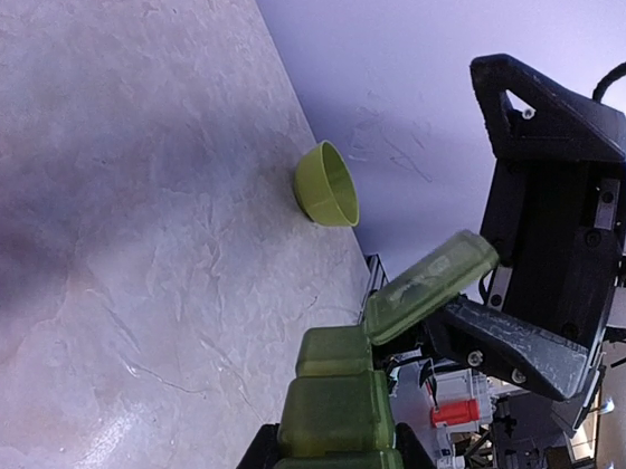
Q1. Which of the spot at pixel <457, 103> and the spot at pixel <248, 169> is the camera farther from? Reply in plain English.
A1. That's the spot at pixel <457, 103>.

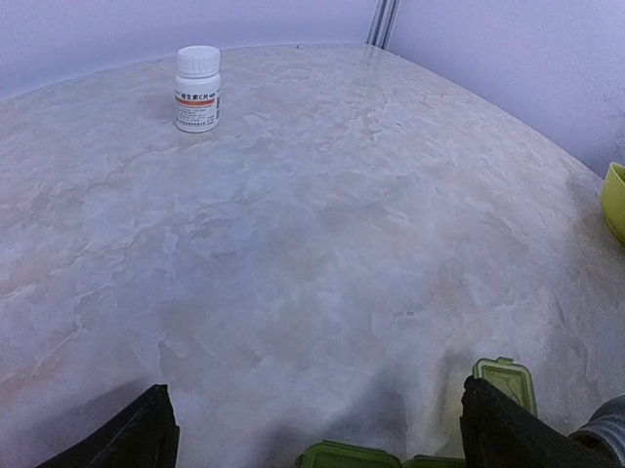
Q2. Which of the spot at pixel <352, 90> and the spot at pixel <348, 148> is the camera farther from? Reply in plain English.
A2. That's the spot at pixel <352, 90>.

